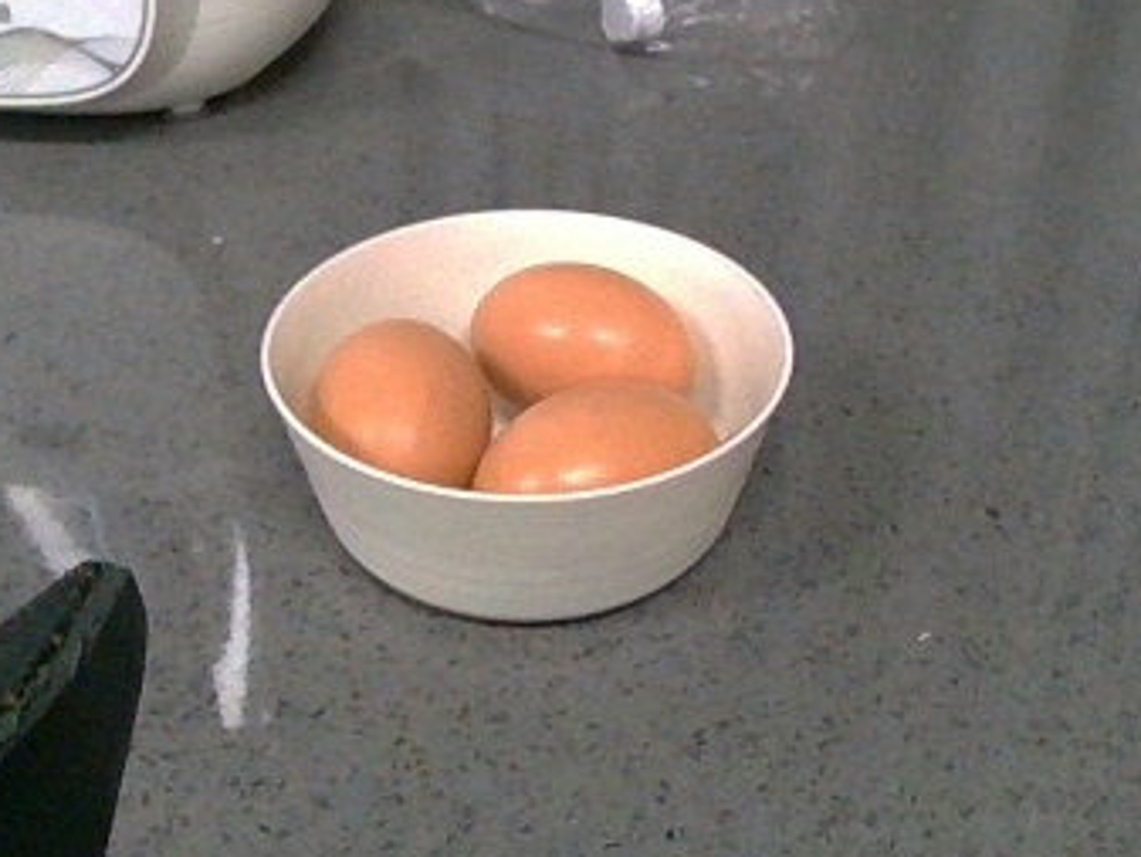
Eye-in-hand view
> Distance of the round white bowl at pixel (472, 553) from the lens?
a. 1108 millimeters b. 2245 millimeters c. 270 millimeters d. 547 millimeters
c
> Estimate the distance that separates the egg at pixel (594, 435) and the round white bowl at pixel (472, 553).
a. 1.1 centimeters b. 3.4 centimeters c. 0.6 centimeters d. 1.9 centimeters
b
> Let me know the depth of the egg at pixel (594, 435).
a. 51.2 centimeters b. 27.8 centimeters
b
